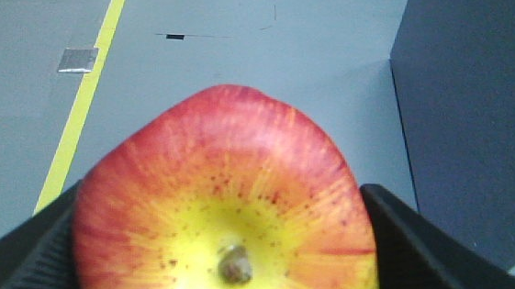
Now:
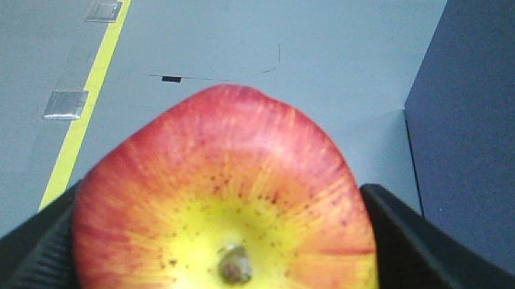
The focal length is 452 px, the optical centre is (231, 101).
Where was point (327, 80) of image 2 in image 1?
[319, 35]
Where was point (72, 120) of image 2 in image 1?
[85, 73]
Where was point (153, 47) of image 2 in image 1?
[157, 10]
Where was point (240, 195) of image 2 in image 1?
moved
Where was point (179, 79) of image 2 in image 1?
[182, 36]
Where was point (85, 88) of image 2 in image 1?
[96, 46]
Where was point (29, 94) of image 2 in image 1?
[43, 52]
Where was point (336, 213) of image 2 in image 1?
moved
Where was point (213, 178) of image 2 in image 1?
moved
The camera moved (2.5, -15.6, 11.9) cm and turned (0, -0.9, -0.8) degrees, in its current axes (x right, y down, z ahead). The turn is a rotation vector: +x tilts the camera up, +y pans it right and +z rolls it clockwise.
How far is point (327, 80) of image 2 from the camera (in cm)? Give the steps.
In image 1: (319, 35)
Lens distortion: small
With the camera's turn undone = (319, 35) rotated by (0, 0.9, 0.8) degrees = (327, 36)
Disparity in y = 36 - 80 = -44 px
Pixels from centre = 36 - 101 = -65 px
Depth = (focal length * move down - pixels from centre * move ahead) / disparity = (452 * (-15.6) - (-65) * 11.9) / (-44) = (-7051.2 - (-773.5)) / (-44) = -6277.7 / (-44) = 142.7 cm
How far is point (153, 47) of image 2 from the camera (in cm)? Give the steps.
In image 1: (157, 10)
Lens distortion: small
With the camera's turn undone = (157, 10) rotated by (0, 0.9, 0.8) degrees = (166, 9)
Disparity in y = 9 - 47 = -38 px
Pixels from centre = 9 - 101 = -92 px
Depth = (focal length * move down - pixels from centre * move ahead) / disparity = (452 * (-15.6) - (-92) * 11.9) / (-38) = (-7051.2 - (-1094.8)) / (-38) = -5956.4 / (-38) = 156.7 cm
